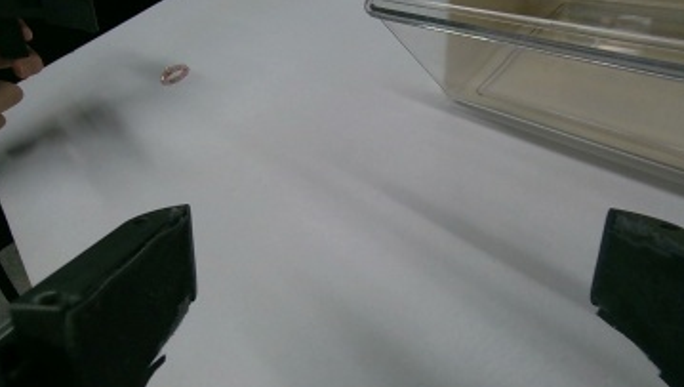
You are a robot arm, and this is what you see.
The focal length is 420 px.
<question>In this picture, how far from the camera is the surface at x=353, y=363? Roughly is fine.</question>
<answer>16cm</answer>
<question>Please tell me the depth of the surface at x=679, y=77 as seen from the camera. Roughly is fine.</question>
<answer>11cm</answer>
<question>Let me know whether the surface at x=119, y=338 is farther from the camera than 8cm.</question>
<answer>No</answer>
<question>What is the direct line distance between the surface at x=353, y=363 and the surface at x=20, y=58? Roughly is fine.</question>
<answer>34cm</answer>
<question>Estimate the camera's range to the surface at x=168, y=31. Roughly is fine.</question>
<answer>46cm</answer>
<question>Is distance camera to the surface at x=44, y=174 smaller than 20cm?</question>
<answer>No</answer>
